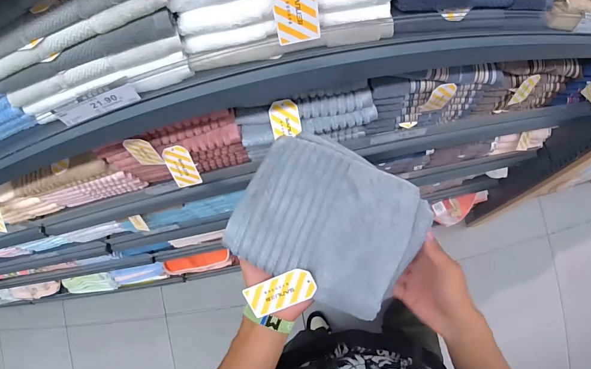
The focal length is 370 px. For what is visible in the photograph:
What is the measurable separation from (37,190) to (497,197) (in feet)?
4.265

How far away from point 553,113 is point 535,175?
34.7cm

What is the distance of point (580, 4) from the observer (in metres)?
0.298

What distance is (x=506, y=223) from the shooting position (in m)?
1.393

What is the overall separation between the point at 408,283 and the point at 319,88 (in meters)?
0.281

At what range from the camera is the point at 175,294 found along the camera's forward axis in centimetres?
141.5

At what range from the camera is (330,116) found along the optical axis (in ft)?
1.622

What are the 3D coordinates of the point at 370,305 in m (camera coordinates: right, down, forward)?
(0.083, 0.133, 0.389)

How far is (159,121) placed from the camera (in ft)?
1.397

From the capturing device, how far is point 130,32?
0.928ft

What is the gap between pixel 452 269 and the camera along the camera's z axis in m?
0.392

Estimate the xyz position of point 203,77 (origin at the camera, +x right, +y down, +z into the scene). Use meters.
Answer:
(-0.096, -0.113, 0.366)

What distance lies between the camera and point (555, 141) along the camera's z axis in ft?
2.572

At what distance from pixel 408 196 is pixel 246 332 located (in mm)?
251

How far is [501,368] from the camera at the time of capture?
13.39 inches

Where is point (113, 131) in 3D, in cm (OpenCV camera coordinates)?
(-22.1, -6.7, 40.7)
